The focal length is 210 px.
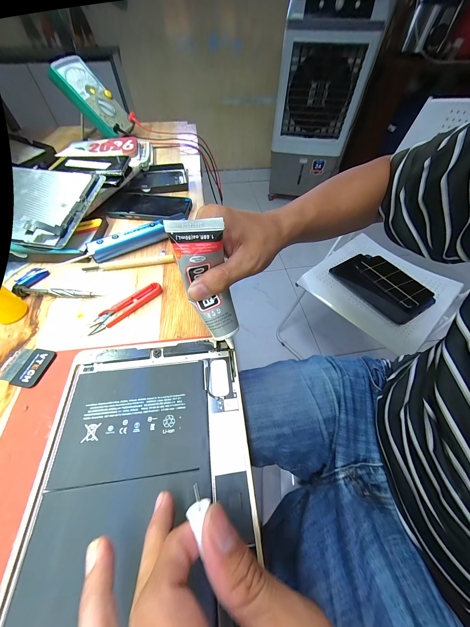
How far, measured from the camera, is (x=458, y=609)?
0.241 metres

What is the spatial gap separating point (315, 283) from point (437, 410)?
0.521 m

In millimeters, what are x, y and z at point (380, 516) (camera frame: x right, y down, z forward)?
(184, 257, 272)

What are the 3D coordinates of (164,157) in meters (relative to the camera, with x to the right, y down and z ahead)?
(-0.190, -0.422, 0.581)

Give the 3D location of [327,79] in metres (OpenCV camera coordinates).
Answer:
(0.476, -1.203, 1.105)

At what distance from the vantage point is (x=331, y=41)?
895 mm

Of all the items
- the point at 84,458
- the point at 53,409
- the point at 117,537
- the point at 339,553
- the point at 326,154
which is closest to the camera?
the point at 117,537

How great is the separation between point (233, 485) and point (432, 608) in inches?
11.39

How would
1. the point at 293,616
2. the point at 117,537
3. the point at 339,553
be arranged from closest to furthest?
the point at 293,616
the point at 117,537
the point at 339,553

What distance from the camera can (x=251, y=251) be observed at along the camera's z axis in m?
0.187

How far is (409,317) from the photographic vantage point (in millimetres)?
615

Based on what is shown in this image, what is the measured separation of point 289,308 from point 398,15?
5.460 feet

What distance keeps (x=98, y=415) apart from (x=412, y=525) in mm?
365

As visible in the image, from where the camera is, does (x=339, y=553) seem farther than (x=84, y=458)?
Yes

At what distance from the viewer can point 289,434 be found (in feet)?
1.039

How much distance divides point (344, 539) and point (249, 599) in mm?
257

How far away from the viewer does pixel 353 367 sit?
0.376 m

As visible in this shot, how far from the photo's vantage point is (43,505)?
0.160 m

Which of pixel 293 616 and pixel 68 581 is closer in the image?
pixel 293 616

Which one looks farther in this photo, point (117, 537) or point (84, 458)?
point (84, 458)

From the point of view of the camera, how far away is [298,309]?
109.5 cm

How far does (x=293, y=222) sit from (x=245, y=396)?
0.252 meters

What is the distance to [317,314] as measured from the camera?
1.117m
